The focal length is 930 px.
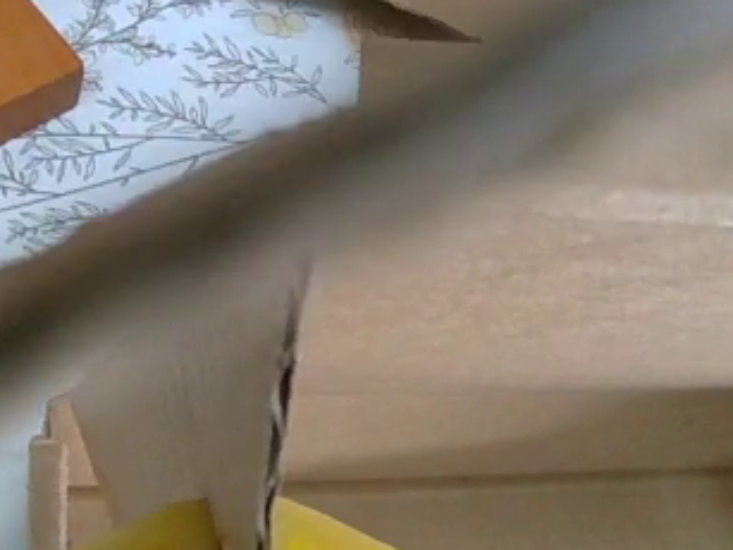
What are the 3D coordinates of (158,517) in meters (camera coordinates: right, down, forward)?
(-0.020, 0.023, 0.087)

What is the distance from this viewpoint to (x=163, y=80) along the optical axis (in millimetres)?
267

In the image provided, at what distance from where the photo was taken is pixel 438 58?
30.5cm

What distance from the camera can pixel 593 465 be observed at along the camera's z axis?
0.241 metres

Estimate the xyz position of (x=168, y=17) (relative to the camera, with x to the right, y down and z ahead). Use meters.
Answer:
(-0.061, -0.079, 0.278)

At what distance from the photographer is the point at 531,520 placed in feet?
0.780

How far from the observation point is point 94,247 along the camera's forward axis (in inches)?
9.18

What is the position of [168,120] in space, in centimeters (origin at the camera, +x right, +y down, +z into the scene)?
(-5.7, -4.4, 26.0)

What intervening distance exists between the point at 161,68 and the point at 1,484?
13.0 centimetres

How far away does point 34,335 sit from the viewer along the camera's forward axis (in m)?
0.216

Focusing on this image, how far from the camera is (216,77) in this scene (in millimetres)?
275

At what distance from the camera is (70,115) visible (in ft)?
0.814

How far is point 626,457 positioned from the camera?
0.240 meters
